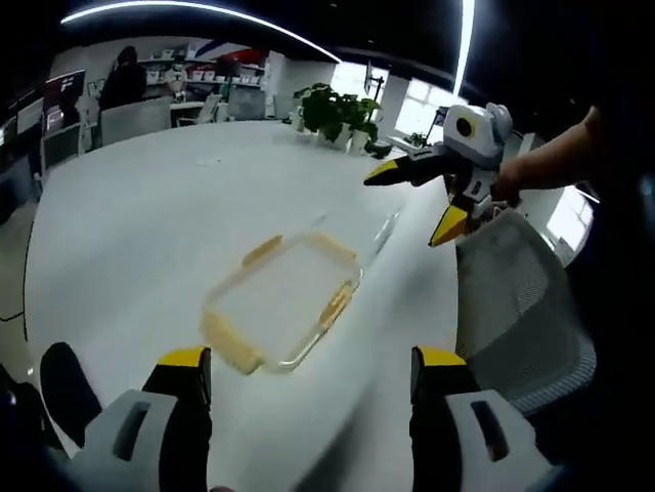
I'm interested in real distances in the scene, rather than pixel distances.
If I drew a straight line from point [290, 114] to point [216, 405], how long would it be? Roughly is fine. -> ~161cm
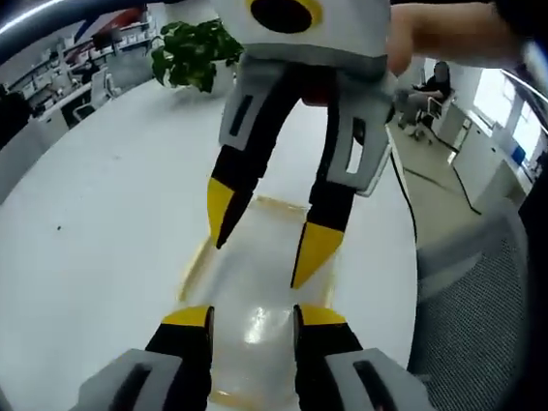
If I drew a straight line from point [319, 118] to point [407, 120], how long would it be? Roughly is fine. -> ~256cm
